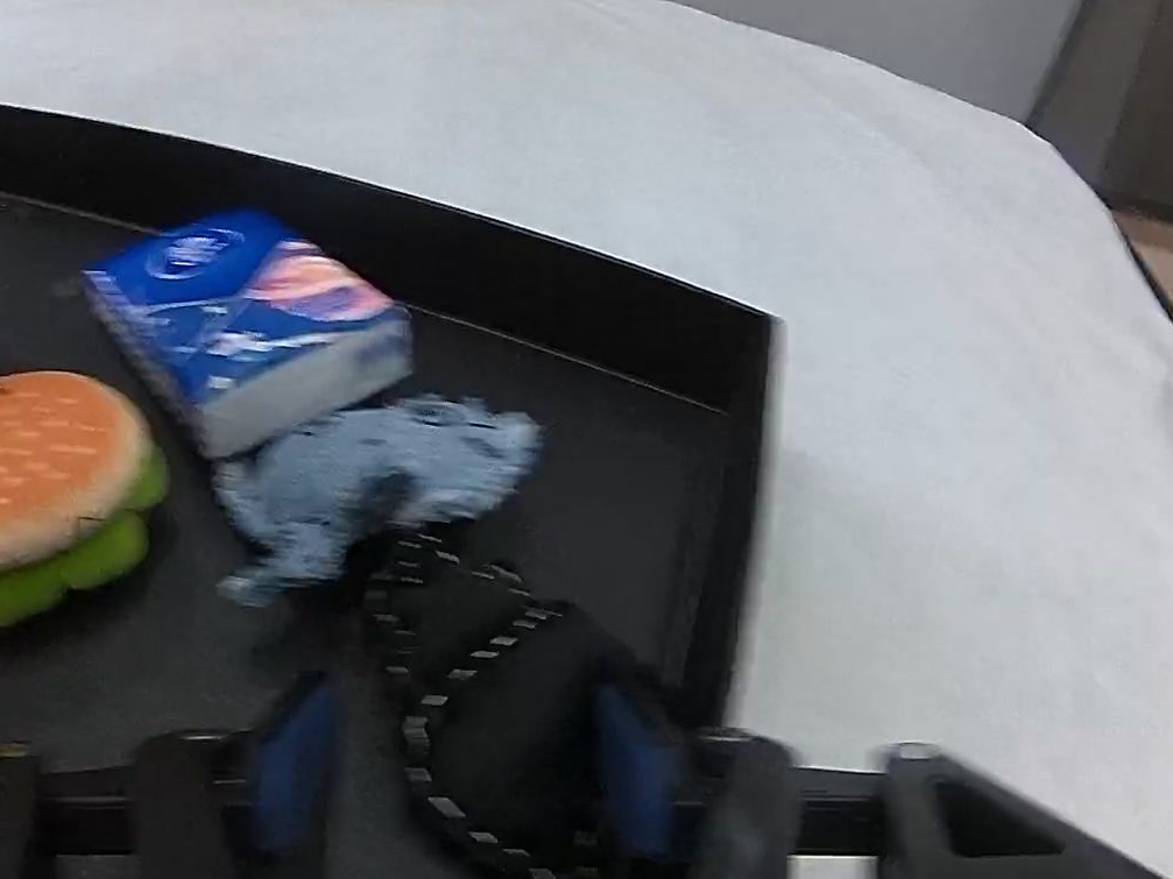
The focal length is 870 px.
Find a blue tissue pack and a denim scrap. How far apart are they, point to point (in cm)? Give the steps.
Blue tissue pack: at (253, 328), depth ≈ 18.6 cm
Denim scrap: at (372, 486), depth ≈ 16.8 cm
Gap in the image plane ≈ 4.5 cm
Depth gap = 18.6 - 16.8 = 1.8 cm
Distance = sqrt(gap in the image plane^2 + depth gap^2) = sqrt(4.5^2 + 1.8^2) = 4.8 cm
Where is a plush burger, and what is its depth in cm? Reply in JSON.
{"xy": [15, 490], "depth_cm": 15.1}
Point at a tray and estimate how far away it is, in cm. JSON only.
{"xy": [614, 371], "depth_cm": 23.8}
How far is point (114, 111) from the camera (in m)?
0.325
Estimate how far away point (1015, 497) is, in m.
0.234
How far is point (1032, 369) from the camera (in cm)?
28.2
